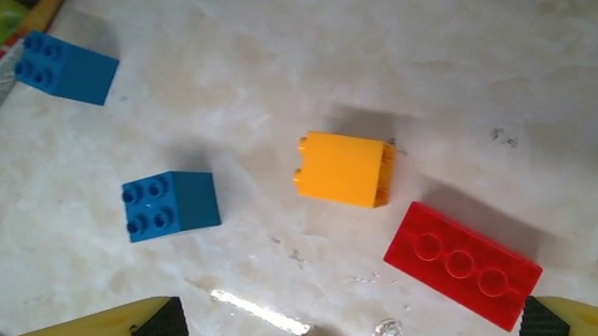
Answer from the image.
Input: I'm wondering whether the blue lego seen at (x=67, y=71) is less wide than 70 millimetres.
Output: yes
